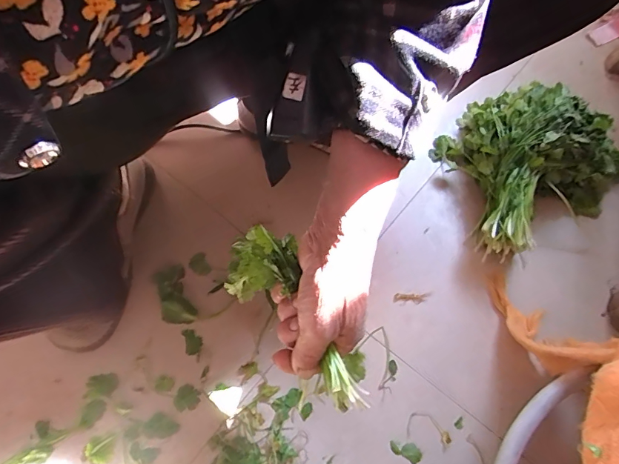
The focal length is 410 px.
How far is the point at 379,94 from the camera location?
228mm

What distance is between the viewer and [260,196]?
0.53 m

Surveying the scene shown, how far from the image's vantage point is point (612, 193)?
52.5 cm

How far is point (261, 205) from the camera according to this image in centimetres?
52.9

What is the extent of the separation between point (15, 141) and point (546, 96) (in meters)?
0.51

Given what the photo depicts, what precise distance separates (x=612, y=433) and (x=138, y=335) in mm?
414

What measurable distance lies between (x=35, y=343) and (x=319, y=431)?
30.2 cm

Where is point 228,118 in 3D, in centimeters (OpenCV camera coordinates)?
(-10.9, -15.3, 56.7)

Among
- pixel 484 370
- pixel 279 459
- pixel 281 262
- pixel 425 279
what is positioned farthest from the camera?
pixel 425 279

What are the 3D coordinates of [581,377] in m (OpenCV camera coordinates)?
(0.214, 0.115, 0.315)

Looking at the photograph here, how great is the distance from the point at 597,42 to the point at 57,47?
0.78 m

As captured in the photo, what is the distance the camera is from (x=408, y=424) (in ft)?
1.32

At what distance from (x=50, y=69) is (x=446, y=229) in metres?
0.44

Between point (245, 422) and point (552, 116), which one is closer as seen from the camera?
point (245, 422)

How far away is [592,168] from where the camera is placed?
46.8 cm

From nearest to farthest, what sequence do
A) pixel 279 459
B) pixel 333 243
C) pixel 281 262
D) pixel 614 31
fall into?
pixel 333 243 → pixel 281 262 → pixel 279 459 → pixel 614 31

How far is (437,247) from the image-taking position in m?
0.49

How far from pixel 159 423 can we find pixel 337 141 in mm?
324

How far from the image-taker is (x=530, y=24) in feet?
1.18

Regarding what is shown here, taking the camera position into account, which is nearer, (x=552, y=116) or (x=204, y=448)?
(x=204, y=448)

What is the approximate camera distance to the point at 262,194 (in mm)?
535

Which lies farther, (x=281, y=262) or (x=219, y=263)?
(x=219, y=263)

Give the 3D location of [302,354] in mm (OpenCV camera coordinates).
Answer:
(-5, 87, 294)
